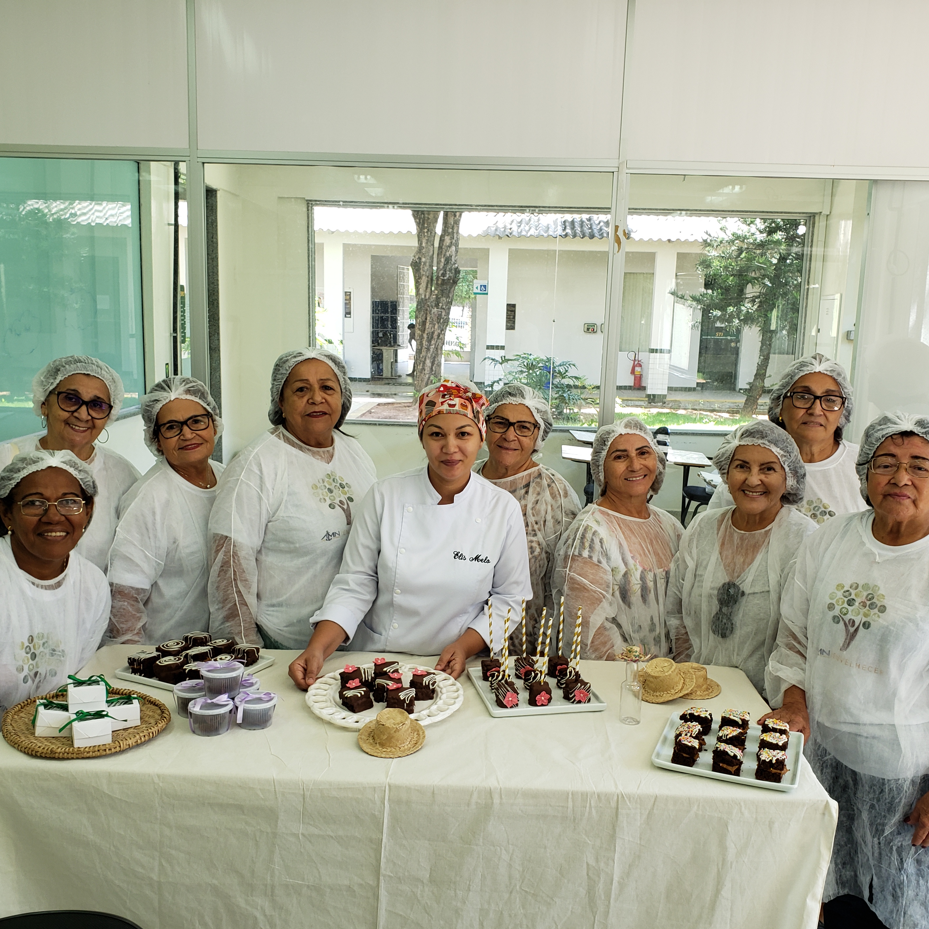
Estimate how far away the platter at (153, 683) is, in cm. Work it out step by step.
Edge pixels: (115, 676), (274, 663)
True span ~ 38.9 cm
Apparent span = sqrt((274 - 115)**2 + (676 - 663)**2) = 160 px
Focal length ~ 990 px
Distance from the camera = focal length * true span / apparent span = 990 * 38.9 / 160 = 240.7 cm
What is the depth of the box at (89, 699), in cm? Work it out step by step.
Edge pixels: (67, 696), (107, 696)
True span ~ 8.1 cm
Apparent span = 107 - 67 = 40 px
Distance from the camera = focal length * true span / apparent span = 990 * 8.1 / 40 = 200.5 cm
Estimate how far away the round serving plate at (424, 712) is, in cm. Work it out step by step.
Edge pixels: (305, 697), (463, 702)
True span ~ 34.3 cm
Apparent span = sqrt((463 - 305)**2 + (702 - 697)**2) = 158 px
Distance from the camera = focal length * true span / apparent span = 990 * 34.3 / 158 = 214.9 cm
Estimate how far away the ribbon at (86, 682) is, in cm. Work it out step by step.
Edge pixels: (67, 675), (111, 690)
True span ~ 9.0 cm
Apparent span = sqrt((111 - 67)**2 + (690 - 675)**2) = 46 px
Distance from the camera = focal length * true span / apparent span = 990 * 9.0 / 46 = 193.7 cm
